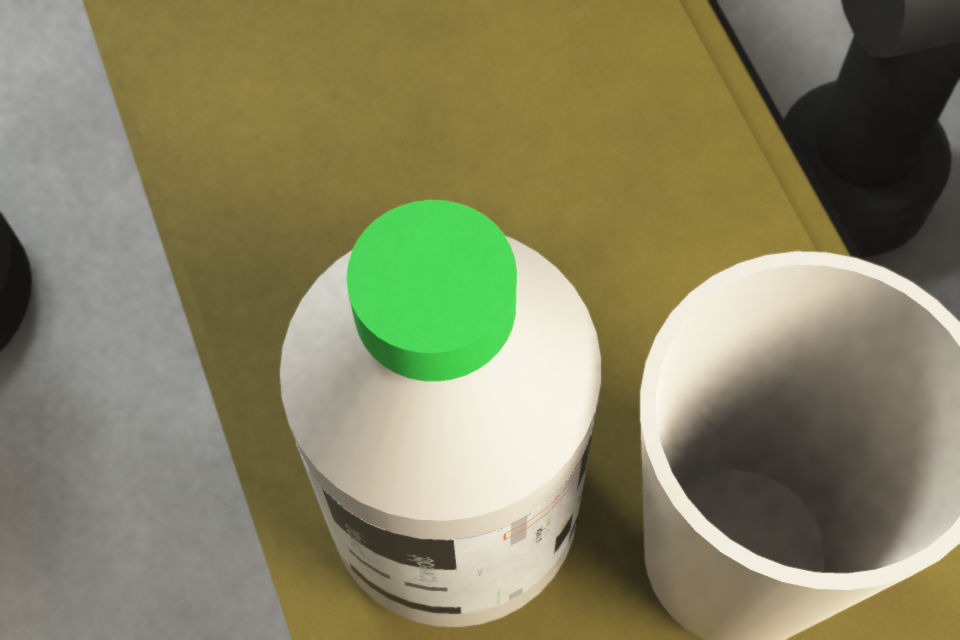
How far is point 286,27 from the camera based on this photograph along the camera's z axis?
0.434 meters

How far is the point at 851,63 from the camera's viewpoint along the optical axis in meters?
0.508

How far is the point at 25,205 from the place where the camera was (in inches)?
23.46

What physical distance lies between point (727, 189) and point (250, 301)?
0.461 ft

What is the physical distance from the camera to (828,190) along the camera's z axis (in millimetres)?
554

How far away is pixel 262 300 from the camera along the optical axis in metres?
0.395

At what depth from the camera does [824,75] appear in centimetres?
61.8

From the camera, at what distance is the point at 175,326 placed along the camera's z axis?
1.875ft

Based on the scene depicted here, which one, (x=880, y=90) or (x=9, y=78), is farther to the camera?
(x=9, y=78)

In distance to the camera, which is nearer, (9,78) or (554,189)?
(554,189)

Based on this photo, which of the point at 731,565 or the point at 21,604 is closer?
the point at 731,565

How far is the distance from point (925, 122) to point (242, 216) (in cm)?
25.9

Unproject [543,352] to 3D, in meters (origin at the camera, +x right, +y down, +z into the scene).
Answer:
(0.012, 0.006, 0.268)

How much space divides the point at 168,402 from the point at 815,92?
0.289m

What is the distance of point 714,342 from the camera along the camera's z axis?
301mm

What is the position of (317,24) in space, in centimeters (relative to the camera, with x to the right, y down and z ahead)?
(-5.0, -9.1, 43.4)

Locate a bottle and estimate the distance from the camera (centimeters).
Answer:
(444,412), 25.9 centimeters

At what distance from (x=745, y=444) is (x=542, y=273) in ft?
0.321
